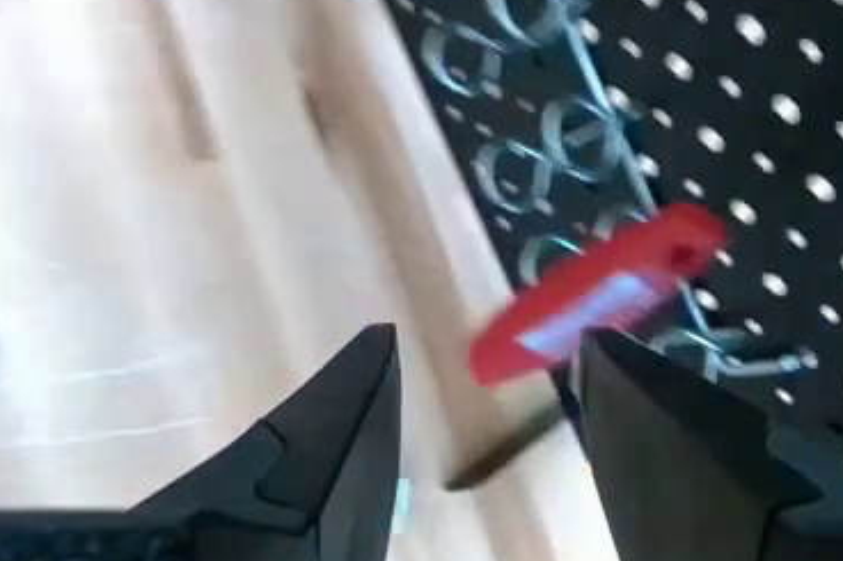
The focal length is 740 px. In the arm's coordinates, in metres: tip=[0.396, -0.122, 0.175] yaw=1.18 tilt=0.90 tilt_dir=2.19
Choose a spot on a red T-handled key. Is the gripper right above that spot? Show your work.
Red T-handled key: pixel (615, 280)
Going straight down, the gripper lands at: (161, 446)
Offset right in the picture ≈ 0.067 m
Offset up in the picture ≈ 0.033 m
Picture right, in the arm's axes = (cos(yaw), sin(yaw)) = (cos(1.18), sin(1.18)) = (0.381, 0.925)
Picture up, in the arm's axes = (-sin(yaw), cos(yaw)) = (-0.925, 0.381)
Move = offset right * picture right + offset up * picture up = 0.067 * (0.381, 0.925) + 0.033 * (-0.925, 0.381) = (-0.005, 0.075) m
Target = tip + move = (0.396, -0.122) + (-0.005, 0.075) = (0.391, -0.047) m
Length of the move = sqrt((-0.005)^2 + 0.075^2) = 0.075 m
Lined up (within 0.02 m)? 0.075 >= 0.02, so no
